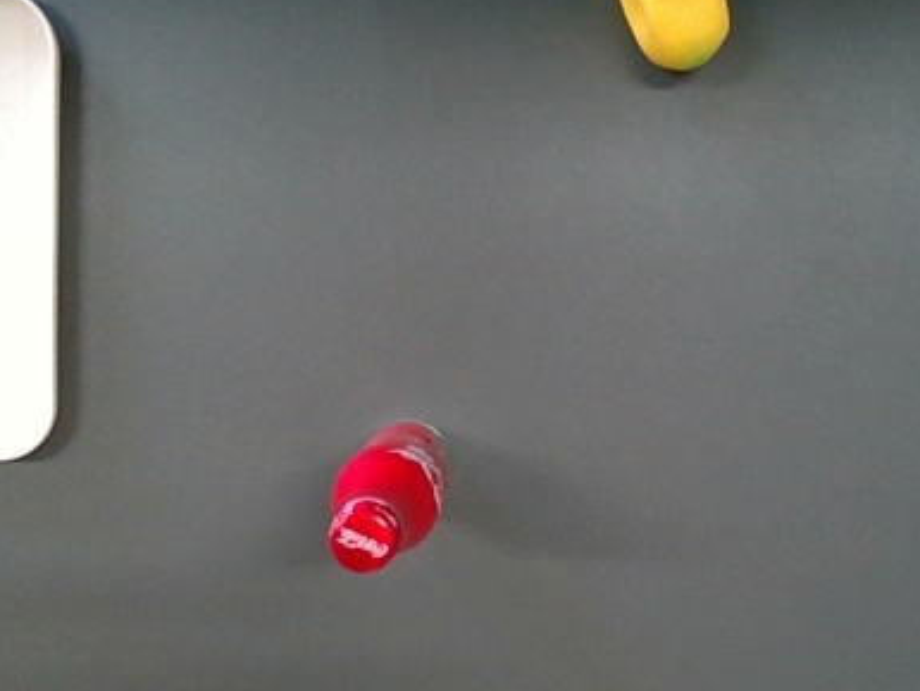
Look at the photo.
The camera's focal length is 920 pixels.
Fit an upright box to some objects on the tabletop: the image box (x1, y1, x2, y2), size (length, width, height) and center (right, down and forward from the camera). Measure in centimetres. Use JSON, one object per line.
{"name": "red bottle", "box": [329, 422, 448, 574], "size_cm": [4.7, 4.5, 16.6], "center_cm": [-3.1, 6.6, 45.2]}

